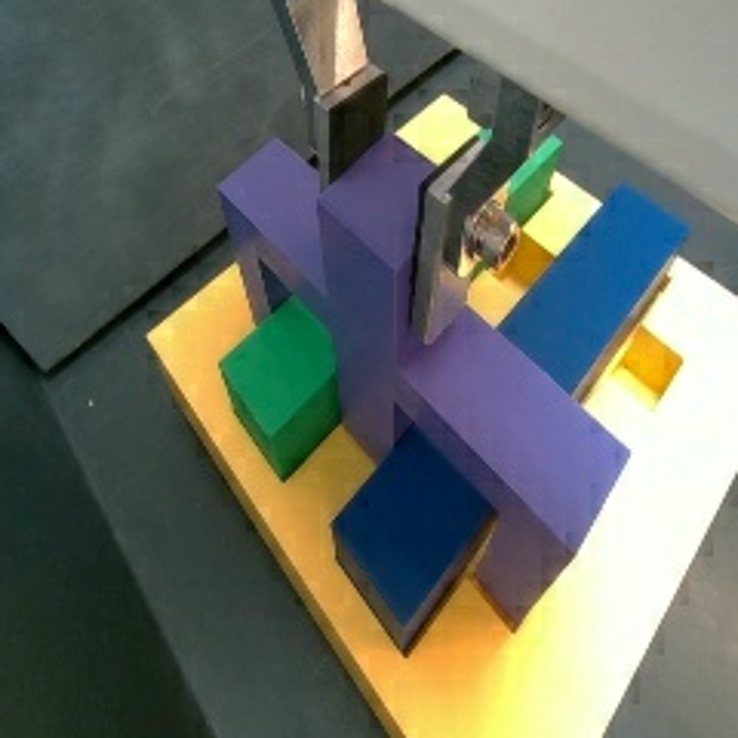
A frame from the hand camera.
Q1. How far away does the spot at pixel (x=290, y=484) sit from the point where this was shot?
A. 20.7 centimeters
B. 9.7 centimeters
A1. A. 20.7 centimeters

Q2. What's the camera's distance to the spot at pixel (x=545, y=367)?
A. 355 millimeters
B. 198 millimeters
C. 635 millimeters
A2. B. 198 millimeters

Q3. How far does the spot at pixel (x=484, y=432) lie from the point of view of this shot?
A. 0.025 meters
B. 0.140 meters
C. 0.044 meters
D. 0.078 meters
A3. B. 0.140 meters

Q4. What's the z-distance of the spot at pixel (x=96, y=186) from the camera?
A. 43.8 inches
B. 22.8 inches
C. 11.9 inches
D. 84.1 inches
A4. C. 11.9 inches

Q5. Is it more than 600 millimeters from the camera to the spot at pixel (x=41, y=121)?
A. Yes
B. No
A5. B. No

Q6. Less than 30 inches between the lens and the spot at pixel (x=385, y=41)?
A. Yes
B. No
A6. A. Yes

